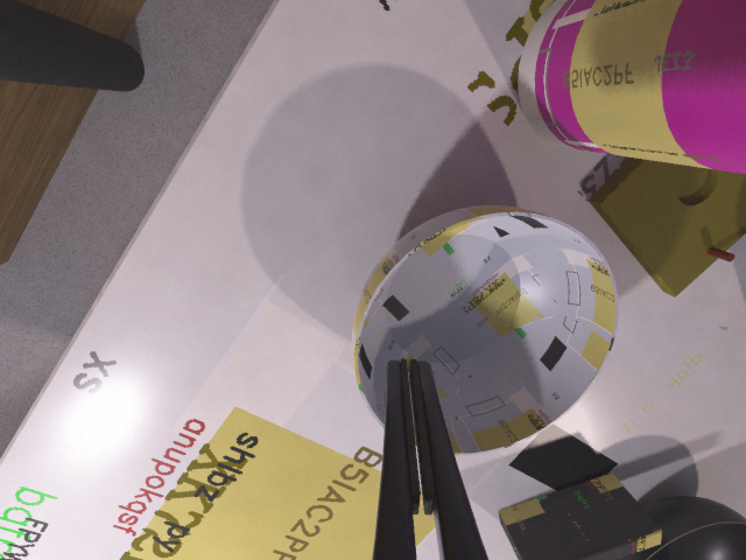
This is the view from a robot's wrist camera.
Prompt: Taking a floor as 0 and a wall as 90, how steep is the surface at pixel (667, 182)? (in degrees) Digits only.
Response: 0

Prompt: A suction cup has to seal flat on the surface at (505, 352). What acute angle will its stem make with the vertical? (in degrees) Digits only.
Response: 43

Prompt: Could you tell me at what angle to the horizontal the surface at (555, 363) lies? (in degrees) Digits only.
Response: 73

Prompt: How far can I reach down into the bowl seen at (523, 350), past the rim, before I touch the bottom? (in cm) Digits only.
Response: 4.7

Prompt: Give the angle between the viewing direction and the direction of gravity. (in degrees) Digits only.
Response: 24

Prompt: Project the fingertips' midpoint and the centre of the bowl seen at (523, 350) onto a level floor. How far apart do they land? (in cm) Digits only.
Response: 6.2

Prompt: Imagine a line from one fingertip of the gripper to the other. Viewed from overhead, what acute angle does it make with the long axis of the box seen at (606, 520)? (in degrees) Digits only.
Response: 14

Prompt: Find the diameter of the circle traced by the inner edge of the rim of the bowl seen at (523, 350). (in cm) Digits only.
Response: 11.7

